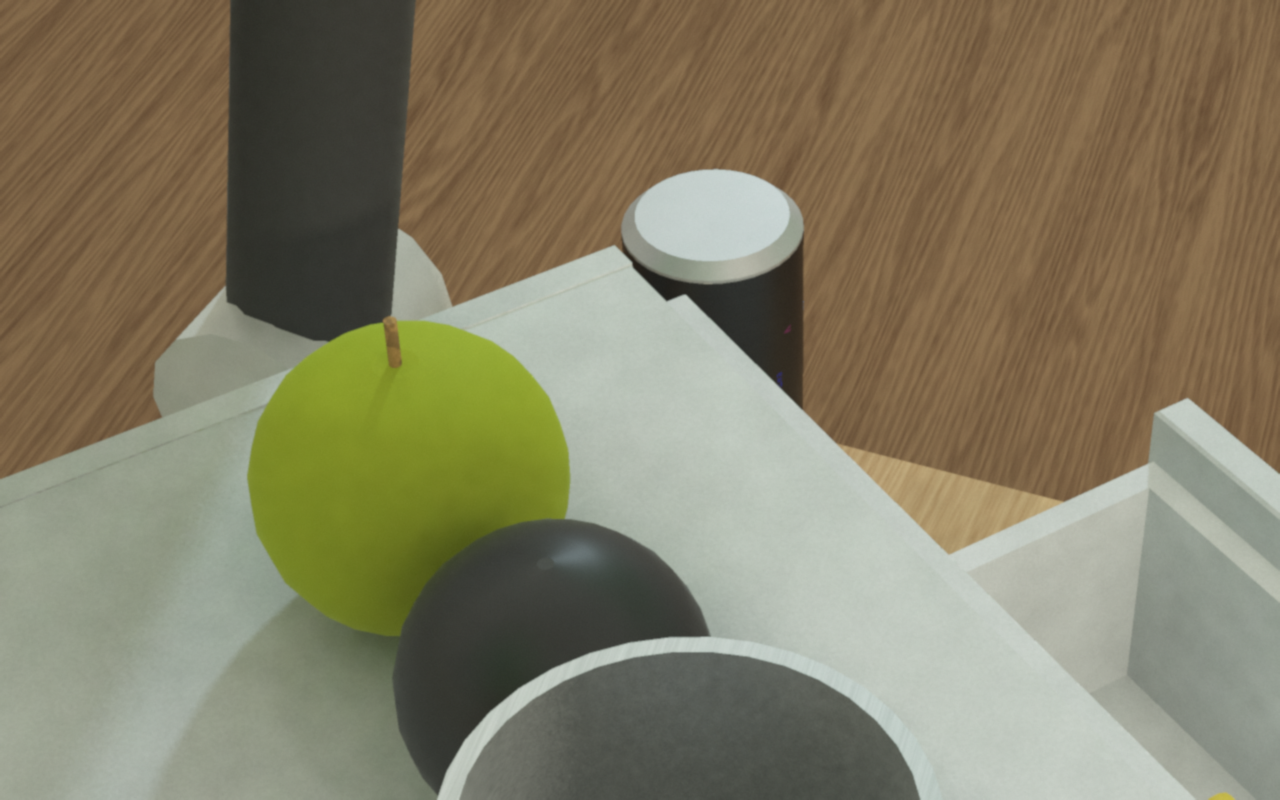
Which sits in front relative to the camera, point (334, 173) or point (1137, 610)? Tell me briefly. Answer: point (334, 173)
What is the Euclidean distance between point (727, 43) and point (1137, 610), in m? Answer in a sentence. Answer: The distance is about 1.54 m.
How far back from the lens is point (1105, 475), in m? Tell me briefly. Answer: Maybe 1.80 m.
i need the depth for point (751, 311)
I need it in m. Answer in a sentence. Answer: It's about 0.74 m away.
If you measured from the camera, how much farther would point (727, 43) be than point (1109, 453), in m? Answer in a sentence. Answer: Point (727, 43) sits 0.43 m further back.
